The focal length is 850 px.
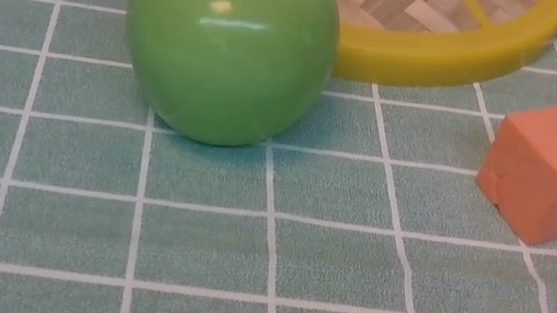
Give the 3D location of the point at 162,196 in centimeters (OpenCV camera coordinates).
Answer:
(-4.2, 1.4, 30.4)

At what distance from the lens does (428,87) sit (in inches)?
15.38

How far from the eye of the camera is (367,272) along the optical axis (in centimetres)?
29.8

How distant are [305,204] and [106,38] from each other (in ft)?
0.40

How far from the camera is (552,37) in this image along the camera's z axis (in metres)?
0.42

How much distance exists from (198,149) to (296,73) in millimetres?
53

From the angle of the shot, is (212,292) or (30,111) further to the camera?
(30,111)

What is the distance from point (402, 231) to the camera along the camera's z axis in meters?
0.32

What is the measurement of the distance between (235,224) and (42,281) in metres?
0.07

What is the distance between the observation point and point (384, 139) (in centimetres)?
35.7

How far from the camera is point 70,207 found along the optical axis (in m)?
0.29

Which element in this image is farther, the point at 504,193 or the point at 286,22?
the point at 504,193

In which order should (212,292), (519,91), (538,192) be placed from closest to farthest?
(212,292) < (538,192) < (519,91)

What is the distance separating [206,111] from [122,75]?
0.07 meters

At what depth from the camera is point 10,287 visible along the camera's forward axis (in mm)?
258

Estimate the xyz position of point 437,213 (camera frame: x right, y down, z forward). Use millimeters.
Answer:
(60, 22, 330)

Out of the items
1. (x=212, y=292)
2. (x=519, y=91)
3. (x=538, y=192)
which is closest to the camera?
(x=212, y=292)

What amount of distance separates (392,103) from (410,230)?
3.00 inches

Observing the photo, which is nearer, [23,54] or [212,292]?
[212,292]

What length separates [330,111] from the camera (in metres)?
0.36

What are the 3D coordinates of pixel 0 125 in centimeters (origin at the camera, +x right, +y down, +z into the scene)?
(-10.5, -1.2, 31.4)

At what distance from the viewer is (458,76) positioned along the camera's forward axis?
39.2cm
